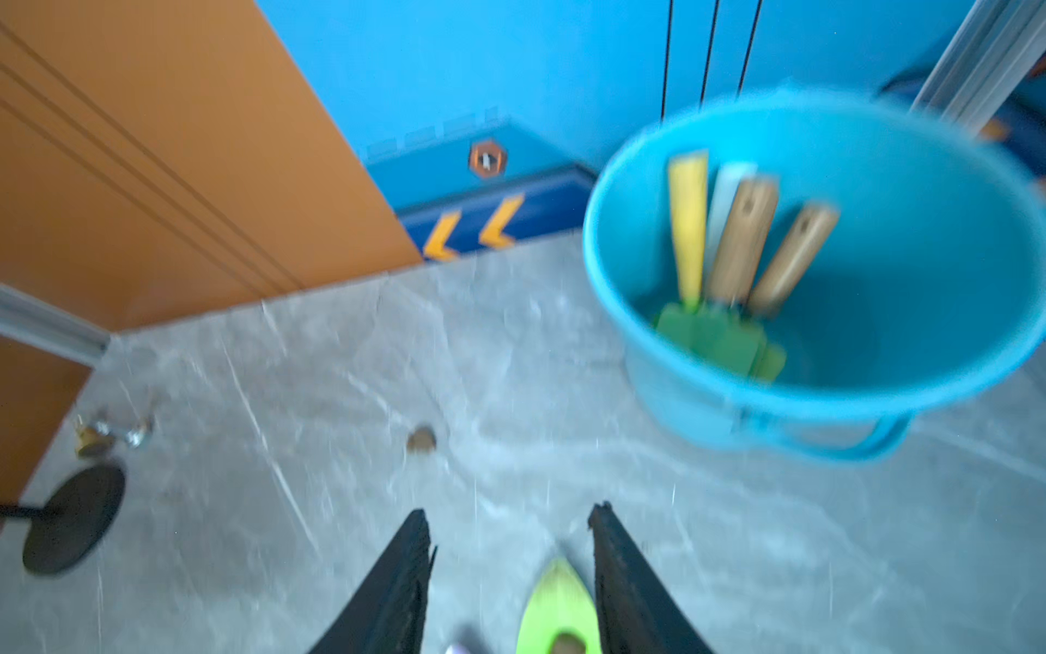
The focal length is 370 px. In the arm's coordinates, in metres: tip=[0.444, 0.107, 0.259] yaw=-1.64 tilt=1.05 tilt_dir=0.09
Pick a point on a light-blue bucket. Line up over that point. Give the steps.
Light-blue bucket: at (913, 316)
Spot straight below the gripper: (594, 557)
Gap right in the image ~ 0.207 m
Gap up in the image ~ 0.112 m
Image right, in the arm's axes = (cos(yaw), sin(yaw)) = (cos(-1.64), sin(-1.64)) = (-0.069, -0.998)
Image up, in the arm's axes = (-sin(yaw), cos(yaw)) = (0.998, -0.069)
Move = gap right * image right + gap up * image up = 0.207 * (-0.069, -0.998) + 0.112 * (0.998, -0.069) = (0.097, -0.214) m
New position = tip + move = (0.444, 0.107) + (0.097, -0.214) = (0.541, -0.107) m
Length of the move = sqrt(0.097**2 + (-0.214)**2) = 0.235 m
Lined up already (within 0.02 m)? 0.235 >= 0.02, so no
